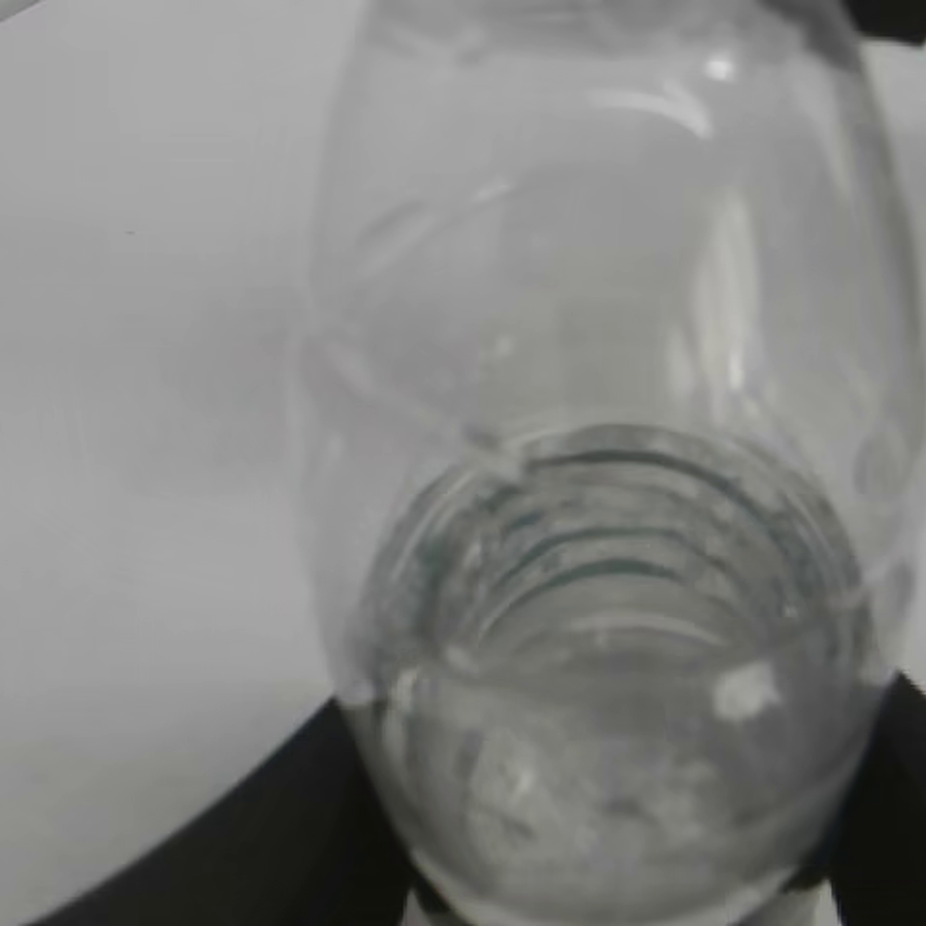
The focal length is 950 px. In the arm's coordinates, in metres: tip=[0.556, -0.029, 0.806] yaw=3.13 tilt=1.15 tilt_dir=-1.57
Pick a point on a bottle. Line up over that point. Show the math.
Bottle: pixel (612, 413)
Spot straight below the gripper: (626, 876)
Error right in the picture ≈ -0.003 m
Error up in the picture ≈ 0.123 m
Picture right, in the arm's axes = (cos(yaw), sin(yaw)) = (cos(3.13), sin(3.13)) = (-1.000, 0.012)
Picture up, in the arm's axes = (-sin(yaw), cos(yaw)) = (-0.012, -1.000)
Move = error right * picture right + error up * picture up = -0.003 * (-1.000, 0.012) + 0.123 * (-0.012, -1.000) = (0.002, -0.123) m
Target = tip + move = (0.556, -0.029) + (0.002, -0.123) = (0.558, -0.152) m
Distance to move = sqrt(0.002^2 + (-0.123)^2) = 0.123 m
Already lined up (within 0.02 m)? 0.123 >= 0.02, so no
